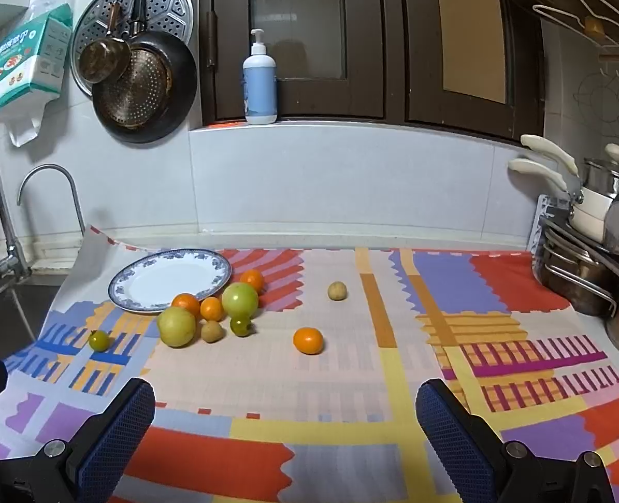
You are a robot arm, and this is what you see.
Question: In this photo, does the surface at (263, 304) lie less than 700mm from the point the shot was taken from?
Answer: yep

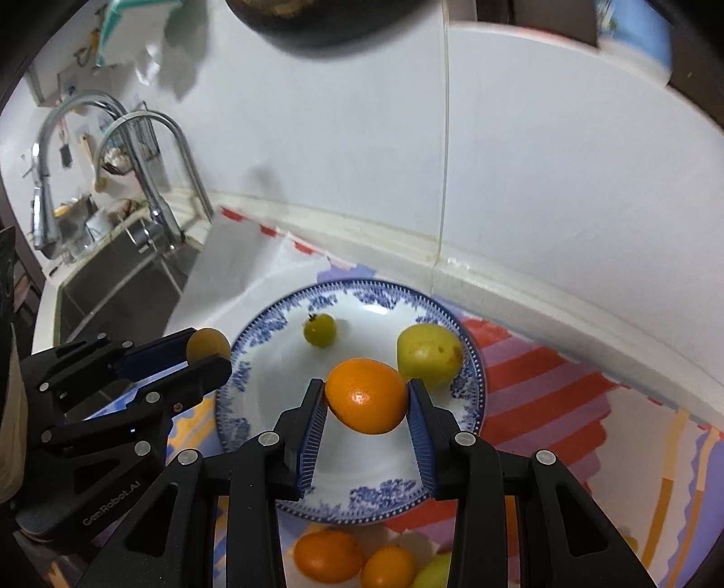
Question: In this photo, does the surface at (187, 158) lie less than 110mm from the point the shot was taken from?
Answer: nope

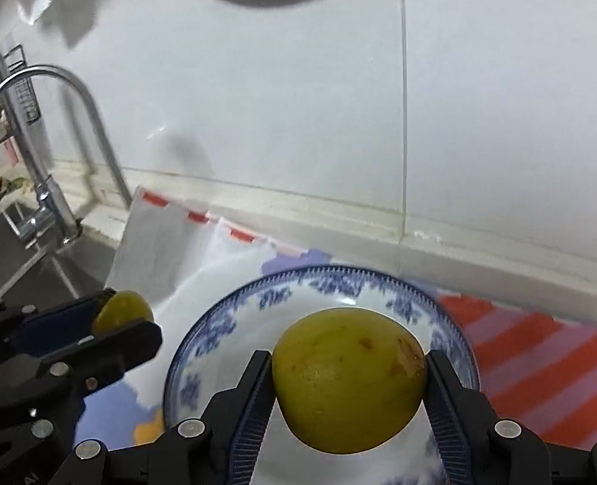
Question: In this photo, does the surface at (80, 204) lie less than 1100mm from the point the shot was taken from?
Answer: yep

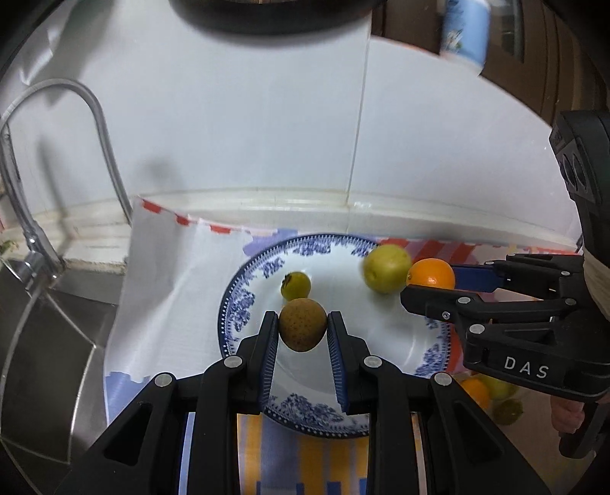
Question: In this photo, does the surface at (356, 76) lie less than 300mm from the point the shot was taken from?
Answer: yep

